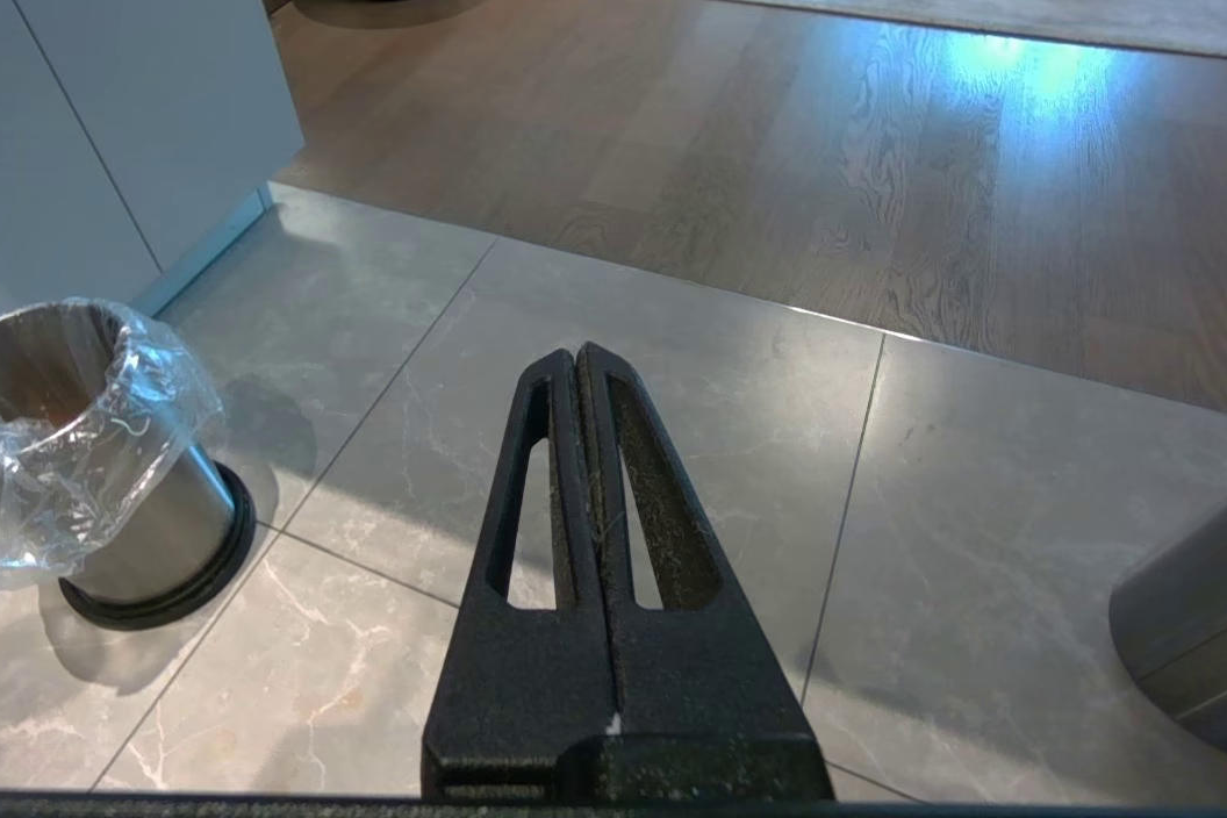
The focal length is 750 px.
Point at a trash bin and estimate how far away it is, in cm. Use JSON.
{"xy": [102, 453], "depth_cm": 61.7}
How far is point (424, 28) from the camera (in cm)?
162.9
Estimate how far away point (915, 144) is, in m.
1.26
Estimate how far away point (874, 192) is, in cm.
118.5
